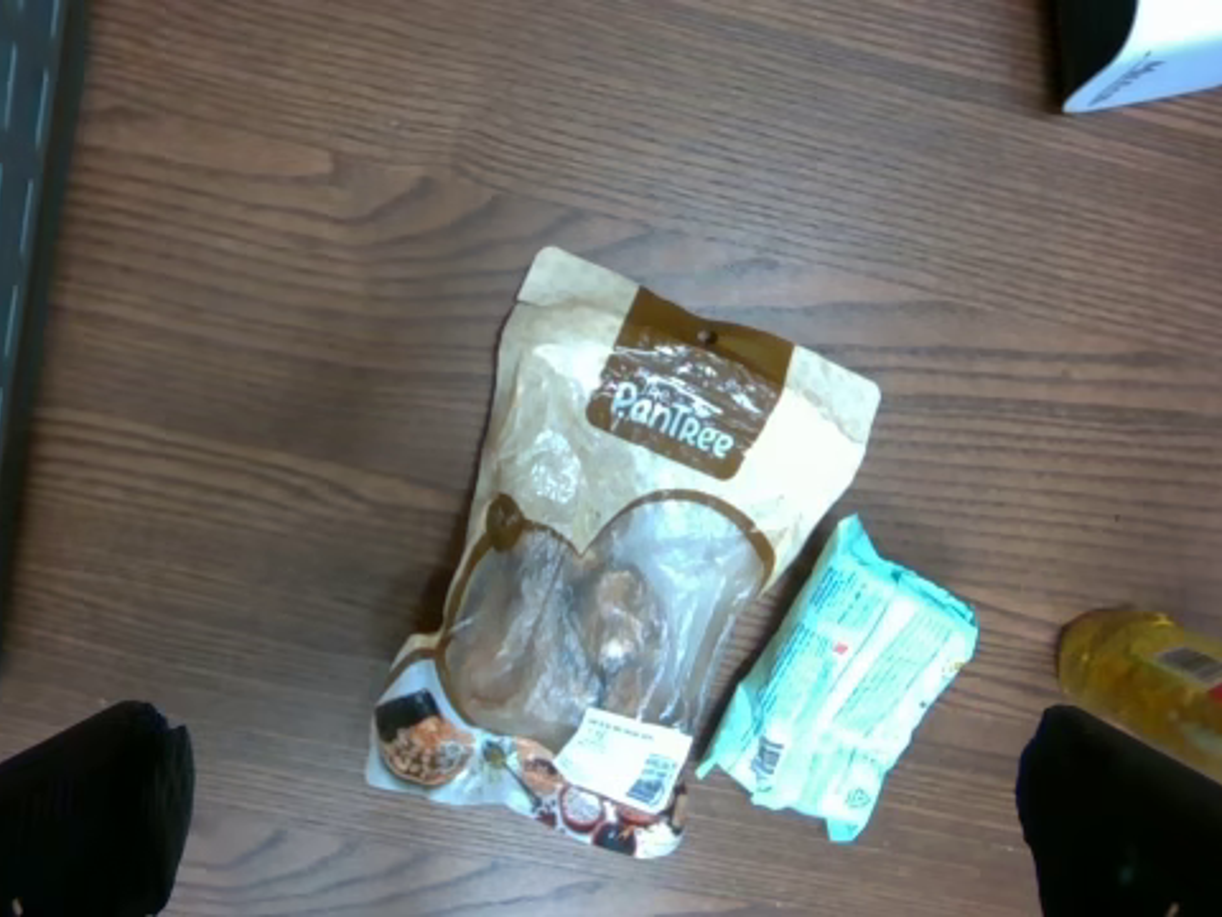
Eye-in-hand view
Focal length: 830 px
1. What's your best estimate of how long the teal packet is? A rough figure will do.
My estimate is 116mm.
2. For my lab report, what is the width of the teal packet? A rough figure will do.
Probably around 70mm.
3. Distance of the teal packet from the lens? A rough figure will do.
The teal packet sits about 339mm away.
